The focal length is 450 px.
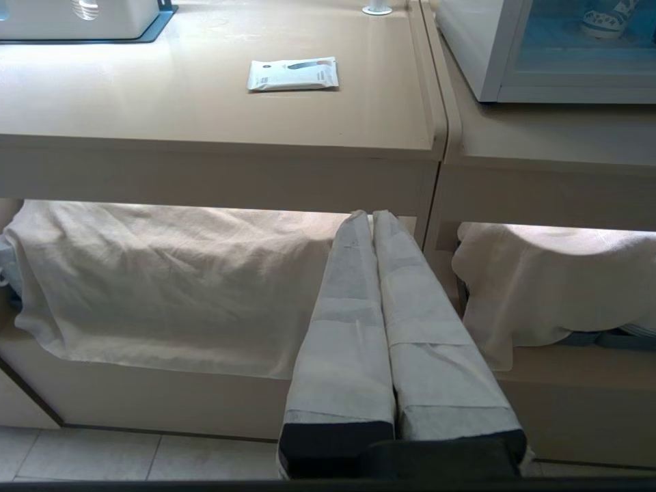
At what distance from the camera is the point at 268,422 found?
1.056m

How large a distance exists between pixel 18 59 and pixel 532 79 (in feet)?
2.425

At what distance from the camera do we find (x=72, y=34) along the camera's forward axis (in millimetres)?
729

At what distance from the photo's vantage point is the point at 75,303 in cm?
89.2

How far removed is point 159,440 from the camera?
1.155 meters

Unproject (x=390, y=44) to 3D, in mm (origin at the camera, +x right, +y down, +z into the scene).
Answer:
(100, -325, 720)

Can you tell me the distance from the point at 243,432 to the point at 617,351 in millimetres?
866

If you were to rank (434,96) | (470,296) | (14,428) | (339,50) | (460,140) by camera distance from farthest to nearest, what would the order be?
(14,428)
(470,296)
(339,50)
(434,96)
(460,140)

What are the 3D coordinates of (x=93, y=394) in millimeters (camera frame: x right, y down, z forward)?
(-536, 340, 1017)

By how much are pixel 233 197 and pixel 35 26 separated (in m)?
0.481

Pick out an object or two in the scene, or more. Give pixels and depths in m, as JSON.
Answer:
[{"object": "beige counter", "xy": [169, 130], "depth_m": 0.528}]

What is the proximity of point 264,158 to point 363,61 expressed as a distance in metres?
0.263

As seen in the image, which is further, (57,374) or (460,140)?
(57,374)

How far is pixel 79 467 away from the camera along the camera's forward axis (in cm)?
111.5

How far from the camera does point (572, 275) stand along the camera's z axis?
0.765 m

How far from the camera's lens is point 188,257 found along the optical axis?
836 mm

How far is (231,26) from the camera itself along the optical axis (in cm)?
79.3

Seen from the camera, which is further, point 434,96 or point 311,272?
point 311,272
